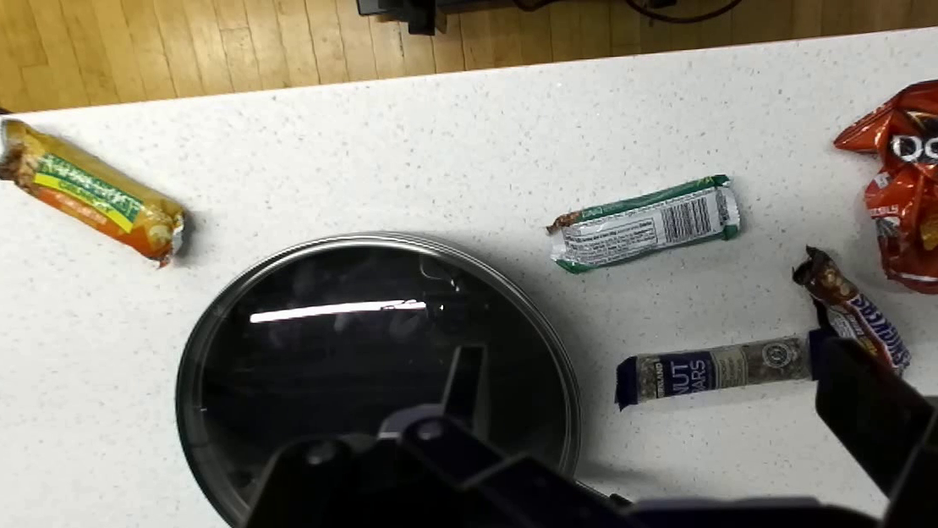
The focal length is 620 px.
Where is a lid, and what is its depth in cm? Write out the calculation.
Location: (326, 335)
Opposite edges: (177, 401), (556, 337)
Apparent size = sqrt((556 - 177)**2 + (401 - 337)**2) = 384 px
True size ~ 26.4 cm
Depth = focal length * true size / apparent size = 620 * 26.4 / 384 = 42.6 cm
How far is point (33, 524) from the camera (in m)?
0.527
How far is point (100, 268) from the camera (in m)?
0.456
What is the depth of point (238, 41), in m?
1.207
